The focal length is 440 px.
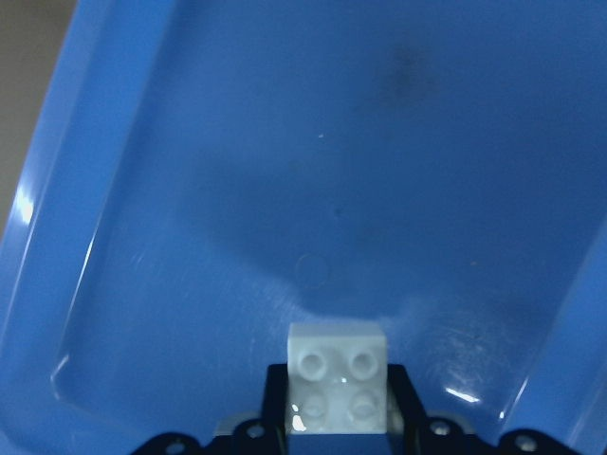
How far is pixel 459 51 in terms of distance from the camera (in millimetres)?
195

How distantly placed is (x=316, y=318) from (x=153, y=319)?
0.275ft

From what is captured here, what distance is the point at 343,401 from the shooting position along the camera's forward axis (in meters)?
0.138

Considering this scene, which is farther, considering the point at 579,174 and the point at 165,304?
the point at 165,304

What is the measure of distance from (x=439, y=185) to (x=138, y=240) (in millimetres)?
149

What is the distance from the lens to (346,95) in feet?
0.664

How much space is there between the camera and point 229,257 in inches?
8.54

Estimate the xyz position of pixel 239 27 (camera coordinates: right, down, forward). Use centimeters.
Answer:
(-3.1, -9.5, 20.6)

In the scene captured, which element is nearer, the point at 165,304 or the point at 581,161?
the point at 581,161

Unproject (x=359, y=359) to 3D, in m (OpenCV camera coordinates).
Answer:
(0.017, 0.041, 0.138)

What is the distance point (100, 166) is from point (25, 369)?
0.349ft

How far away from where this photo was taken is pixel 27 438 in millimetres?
208

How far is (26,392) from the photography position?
21.7cm

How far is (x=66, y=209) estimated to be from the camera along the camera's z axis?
7.95 inches

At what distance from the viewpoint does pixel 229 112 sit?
0.210 metres

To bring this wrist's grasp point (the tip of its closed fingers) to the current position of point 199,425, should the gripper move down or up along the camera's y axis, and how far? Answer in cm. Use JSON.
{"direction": "down", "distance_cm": 4.4}

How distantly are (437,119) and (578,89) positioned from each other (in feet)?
0.198

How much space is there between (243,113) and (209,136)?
0.020 meters

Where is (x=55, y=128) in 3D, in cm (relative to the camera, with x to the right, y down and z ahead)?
(-10.6, -4.3, 18.6)

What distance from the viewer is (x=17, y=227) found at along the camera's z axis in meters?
0.192

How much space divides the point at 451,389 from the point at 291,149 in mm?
137

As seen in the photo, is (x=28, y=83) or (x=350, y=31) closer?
(x=350, y=31)

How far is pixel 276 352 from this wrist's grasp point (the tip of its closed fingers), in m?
0.064

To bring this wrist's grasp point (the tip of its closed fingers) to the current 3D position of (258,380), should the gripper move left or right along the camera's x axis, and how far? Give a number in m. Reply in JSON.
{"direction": "left", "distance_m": 0.036}

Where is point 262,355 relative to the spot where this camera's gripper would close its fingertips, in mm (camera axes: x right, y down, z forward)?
(-34, 6, 59)
